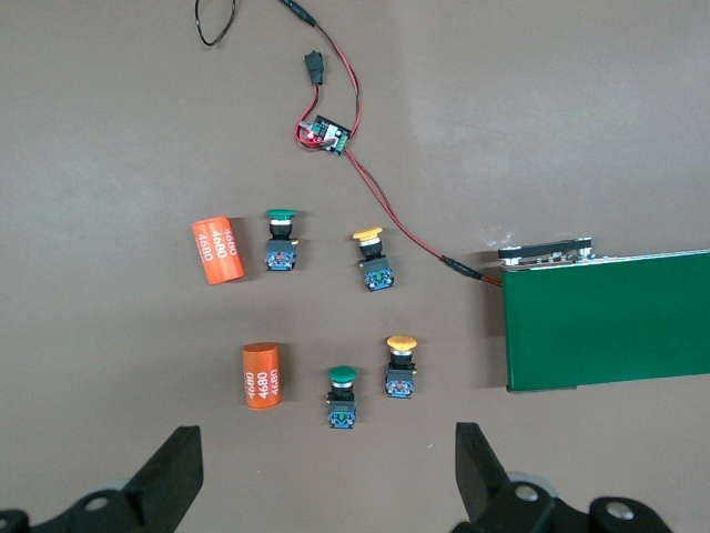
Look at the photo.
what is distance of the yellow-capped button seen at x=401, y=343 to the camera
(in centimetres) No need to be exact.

56 centimetres

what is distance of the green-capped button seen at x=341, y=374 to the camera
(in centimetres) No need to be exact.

57 centimetres

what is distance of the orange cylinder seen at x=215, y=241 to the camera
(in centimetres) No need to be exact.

54 centimetres

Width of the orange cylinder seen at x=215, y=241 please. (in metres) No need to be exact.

0.05 metres

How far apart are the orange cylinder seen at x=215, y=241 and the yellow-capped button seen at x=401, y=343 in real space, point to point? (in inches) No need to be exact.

11 inches

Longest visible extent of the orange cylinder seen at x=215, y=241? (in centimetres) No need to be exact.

8 centimetres

